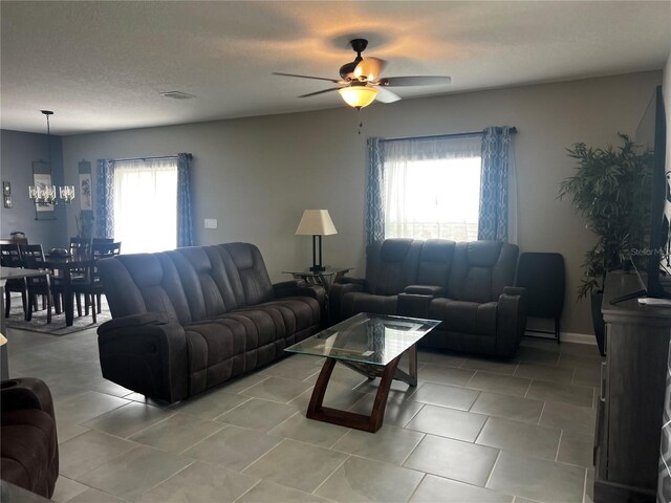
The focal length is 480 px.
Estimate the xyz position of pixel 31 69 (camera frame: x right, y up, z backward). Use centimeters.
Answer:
(-266, 159, -421)

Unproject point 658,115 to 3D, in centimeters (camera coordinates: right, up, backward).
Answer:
(164, 69, -244)

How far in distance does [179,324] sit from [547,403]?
269 cm

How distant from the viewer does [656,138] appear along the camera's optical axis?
7.91 feet

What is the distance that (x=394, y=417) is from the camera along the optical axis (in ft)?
10.3

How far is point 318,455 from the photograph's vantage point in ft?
8.70

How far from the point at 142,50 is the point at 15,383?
2673 mm

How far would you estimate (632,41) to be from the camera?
3.61m

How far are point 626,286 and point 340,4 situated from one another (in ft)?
7.93

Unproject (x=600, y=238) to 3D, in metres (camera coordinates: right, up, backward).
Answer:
(2.47, 0.12, -4.49)

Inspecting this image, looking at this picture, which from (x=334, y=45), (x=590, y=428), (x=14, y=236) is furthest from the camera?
(x=14, y=236)

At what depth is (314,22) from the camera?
3.17 meters

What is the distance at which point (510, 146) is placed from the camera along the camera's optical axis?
5.00 m

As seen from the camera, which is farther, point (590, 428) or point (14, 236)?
point (14, 236)

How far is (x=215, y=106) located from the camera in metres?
5.79

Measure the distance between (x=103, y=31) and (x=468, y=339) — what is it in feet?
12.3

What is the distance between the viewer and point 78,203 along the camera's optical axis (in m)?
8.12

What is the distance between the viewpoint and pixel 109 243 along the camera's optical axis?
20.8ft

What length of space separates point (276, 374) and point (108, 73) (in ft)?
10.1

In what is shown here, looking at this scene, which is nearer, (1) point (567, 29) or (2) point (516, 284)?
(1) point (567, 29)

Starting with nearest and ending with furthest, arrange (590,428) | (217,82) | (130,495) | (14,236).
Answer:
(130,495) < (590,428) < (217,82) < (14,236)

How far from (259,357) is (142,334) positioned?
3.34 ft

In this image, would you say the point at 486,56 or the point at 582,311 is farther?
the point at 582,311
